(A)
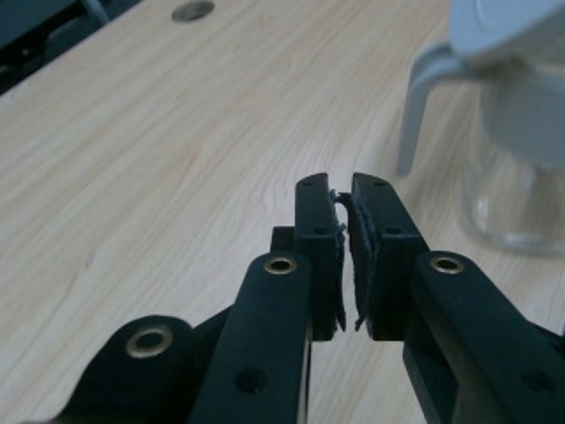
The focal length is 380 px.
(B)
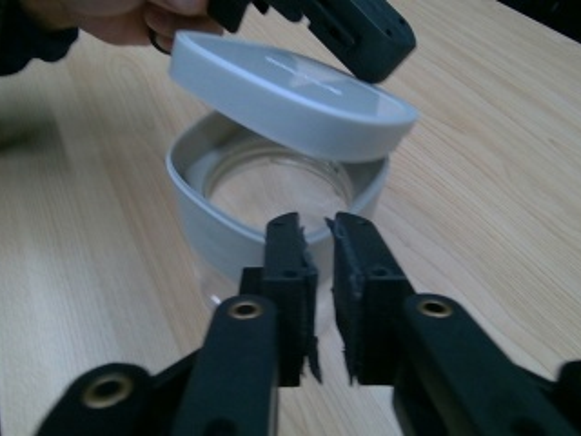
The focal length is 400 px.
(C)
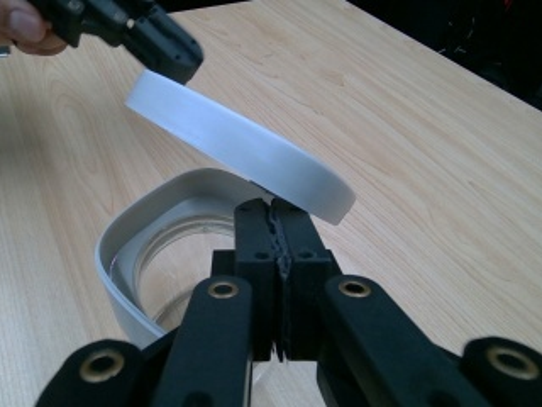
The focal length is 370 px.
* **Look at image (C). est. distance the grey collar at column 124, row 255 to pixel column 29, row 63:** 14.2 inches
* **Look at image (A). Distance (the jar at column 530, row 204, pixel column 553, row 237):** 0.9 inches
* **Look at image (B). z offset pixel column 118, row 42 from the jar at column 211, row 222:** 3.2 inches
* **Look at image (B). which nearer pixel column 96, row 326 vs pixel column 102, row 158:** pixel column 96, row 326
